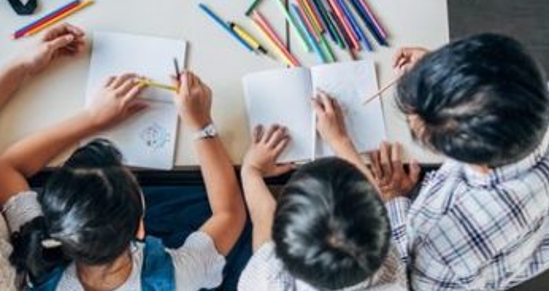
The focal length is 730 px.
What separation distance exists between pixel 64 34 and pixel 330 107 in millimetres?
567

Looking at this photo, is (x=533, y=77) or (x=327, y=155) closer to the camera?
(x=533, y=77)

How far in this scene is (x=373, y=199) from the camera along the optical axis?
115cm

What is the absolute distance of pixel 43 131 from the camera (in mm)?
1441

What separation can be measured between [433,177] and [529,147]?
340 mm

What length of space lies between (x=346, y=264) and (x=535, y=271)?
1.75ft

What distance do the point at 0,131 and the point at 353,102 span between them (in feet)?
2.40

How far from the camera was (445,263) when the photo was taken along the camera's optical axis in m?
1.37

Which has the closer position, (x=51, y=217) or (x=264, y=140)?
(x=51, y=217)

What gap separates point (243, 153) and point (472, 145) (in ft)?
1.70

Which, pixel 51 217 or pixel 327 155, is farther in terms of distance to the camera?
pixel 327 155

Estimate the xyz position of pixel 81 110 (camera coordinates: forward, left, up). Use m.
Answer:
(1.46, 0.40, 0.07)

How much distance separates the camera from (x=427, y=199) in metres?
1.47

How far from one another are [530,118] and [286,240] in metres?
0.42

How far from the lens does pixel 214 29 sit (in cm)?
152

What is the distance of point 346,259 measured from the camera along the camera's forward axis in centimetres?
110

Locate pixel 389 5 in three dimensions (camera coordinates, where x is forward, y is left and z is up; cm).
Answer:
(156, -24, 29)

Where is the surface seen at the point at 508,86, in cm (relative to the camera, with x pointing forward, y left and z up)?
(116, -35, 9)

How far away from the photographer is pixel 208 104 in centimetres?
150

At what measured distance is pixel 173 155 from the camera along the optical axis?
1.50m

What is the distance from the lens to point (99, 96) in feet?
4.79
